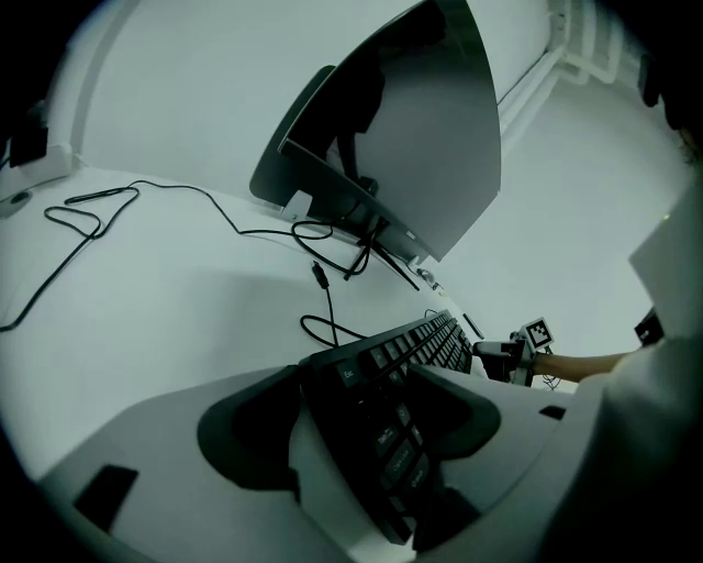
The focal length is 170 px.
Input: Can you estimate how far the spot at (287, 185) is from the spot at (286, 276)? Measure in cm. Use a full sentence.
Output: Taking depth into account, the spot at (286, 276) and the spot at (287, 185) are 18.0 centimetres apart.
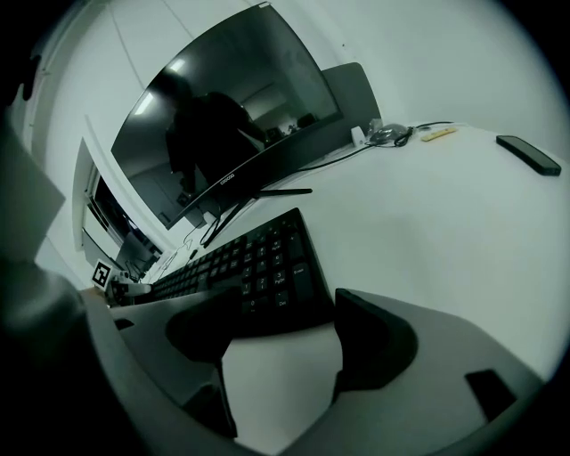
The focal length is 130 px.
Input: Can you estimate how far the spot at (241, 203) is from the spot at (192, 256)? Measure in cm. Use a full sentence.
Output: Taking depth into account, the spot at (192, 256) and the spot at (241, 203) are 22.4 centimetres apart.
